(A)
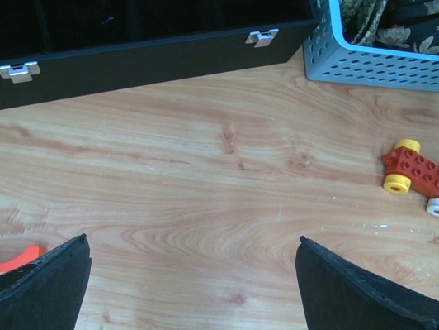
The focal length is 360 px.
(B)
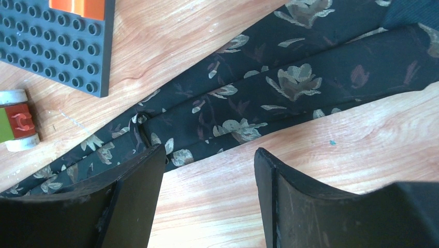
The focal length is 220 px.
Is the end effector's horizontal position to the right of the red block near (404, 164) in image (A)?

no

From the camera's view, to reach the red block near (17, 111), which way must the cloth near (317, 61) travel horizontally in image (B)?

left

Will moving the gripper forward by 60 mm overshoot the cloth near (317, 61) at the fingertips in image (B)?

yes

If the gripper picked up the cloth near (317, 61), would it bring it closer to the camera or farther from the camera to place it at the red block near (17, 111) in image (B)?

farther

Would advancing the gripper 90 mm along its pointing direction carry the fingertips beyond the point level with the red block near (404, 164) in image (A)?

no

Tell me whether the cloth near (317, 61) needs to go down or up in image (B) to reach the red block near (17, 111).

down

